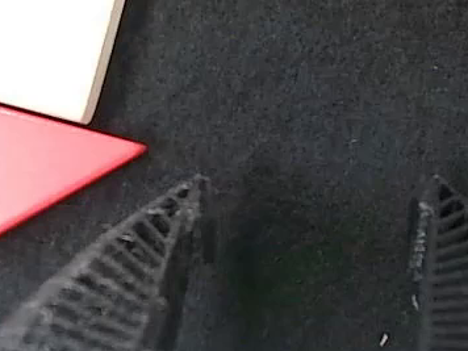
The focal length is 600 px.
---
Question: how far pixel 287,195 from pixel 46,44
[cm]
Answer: 6.3

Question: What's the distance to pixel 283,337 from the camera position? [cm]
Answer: 13.3

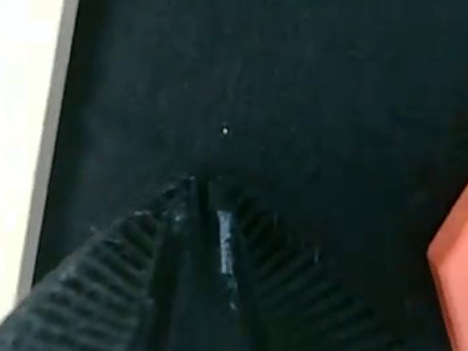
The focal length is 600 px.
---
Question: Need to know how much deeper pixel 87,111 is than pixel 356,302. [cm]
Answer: 2.3

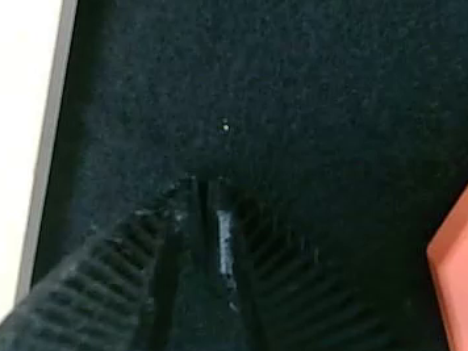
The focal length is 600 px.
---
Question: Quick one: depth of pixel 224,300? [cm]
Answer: 13.0

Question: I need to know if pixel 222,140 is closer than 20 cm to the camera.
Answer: Yep

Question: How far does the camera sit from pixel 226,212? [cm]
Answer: 11.3

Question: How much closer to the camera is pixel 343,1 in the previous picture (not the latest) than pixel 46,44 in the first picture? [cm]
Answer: 2.2

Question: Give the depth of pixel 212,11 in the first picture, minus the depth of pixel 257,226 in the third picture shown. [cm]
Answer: 2.4

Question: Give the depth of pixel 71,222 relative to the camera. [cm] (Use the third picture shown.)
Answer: 12.5

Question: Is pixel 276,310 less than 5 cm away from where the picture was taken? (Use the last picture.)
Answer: Nope

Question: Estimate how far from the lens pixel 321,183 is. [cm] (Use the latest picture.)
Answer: 12.0

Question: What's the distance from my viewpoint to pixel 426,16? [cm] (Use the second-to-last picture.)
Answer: 11.0

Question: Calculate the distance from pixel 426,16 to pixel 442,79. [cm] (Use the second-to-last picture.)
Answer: 1.3

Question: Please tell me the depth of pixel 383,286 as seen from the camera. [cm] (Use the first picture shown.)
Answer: 13.4

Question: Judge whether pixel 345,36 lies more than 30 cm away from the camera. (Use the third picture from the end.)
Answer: Nope

